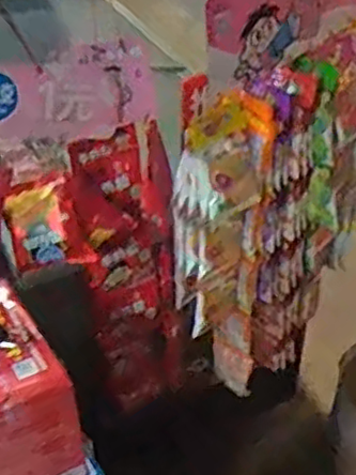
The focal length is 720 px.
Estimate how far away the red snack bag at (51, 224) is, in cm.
96.7
